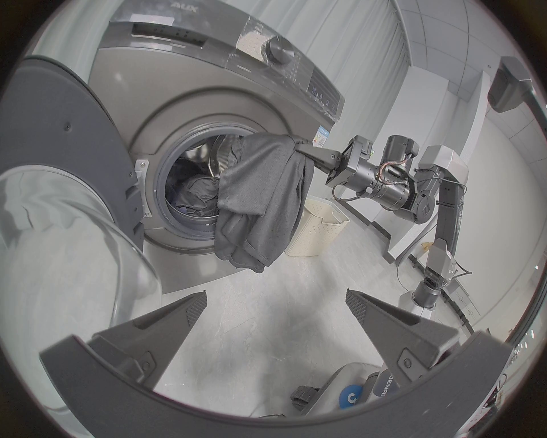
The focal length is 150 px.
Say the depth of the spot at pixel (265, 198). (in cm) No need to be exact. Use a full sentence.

The camera is separated from the spot at pixel (265, 198) by 22 cm.

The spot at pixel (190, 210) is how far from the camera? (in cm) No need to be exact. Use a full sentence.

From the viewpoint of this photo, the spot at pixel (190, 210) is 46 cm away.

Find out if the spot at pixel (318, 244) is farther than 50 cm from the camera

Yes.

